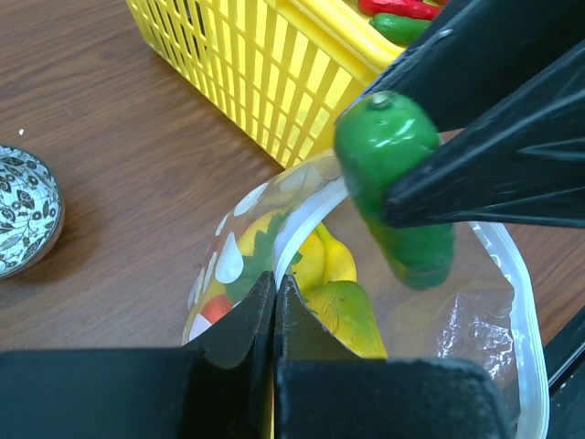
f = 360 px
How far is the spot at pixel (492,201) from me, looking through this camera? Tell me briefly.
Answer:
The depth of the spot at pixel (492,201) is 9.9 centimeters.
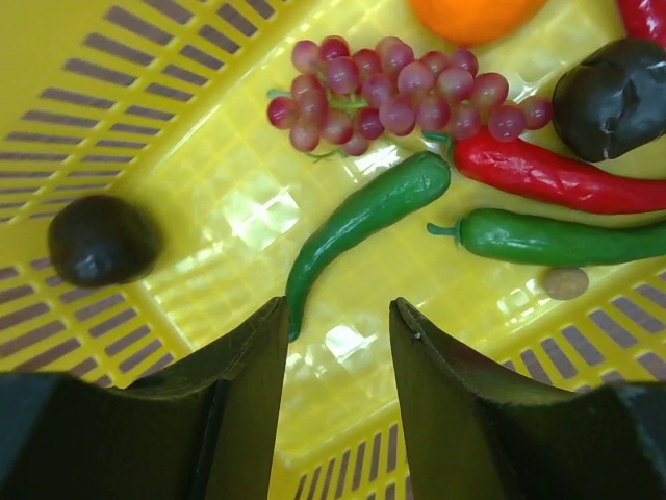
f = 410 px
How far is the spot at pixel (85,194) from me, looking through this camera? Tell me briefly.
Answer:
The depth of the spot at pixel (85,194) is 27.3 centimeters.
